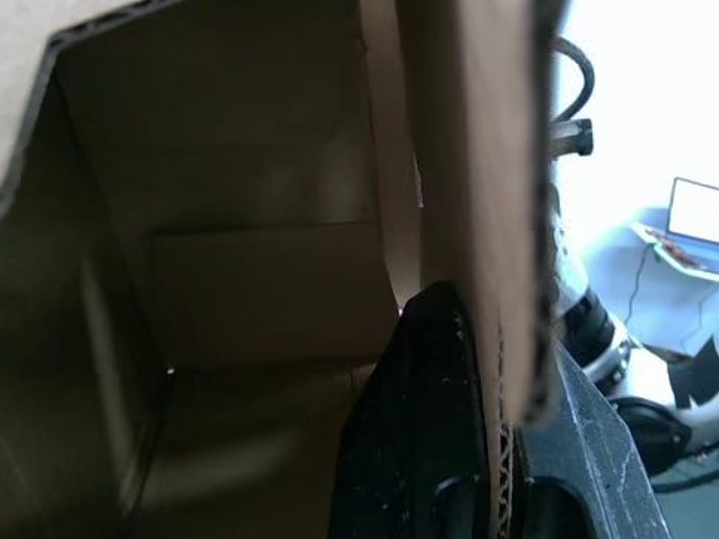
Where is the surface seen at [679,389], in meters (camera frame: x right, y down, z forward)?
(0.215, 0.081, 0.378)

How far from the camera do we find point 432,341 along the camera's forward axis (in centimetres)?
7.6

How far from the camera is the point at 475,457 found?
0.063m

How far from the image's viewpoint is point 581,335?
372 millimetres

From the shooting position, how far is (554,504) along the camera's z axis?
0.197 ft

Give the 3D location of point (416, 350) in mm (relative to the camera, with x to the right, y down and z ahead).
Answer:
(7, 10, 76)

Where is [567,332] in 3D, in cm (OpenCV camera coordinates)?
(13.6, 4.1, 37.4)

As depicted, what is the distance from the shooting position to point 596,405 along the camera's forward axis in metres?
0.070

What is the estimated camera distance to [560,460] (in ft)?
0.203

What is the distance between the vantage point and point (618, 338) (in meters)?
0.384

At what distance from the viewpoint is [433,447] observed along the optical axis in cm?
6.4

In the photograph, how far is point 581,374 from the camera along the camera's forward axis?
0.073 metres
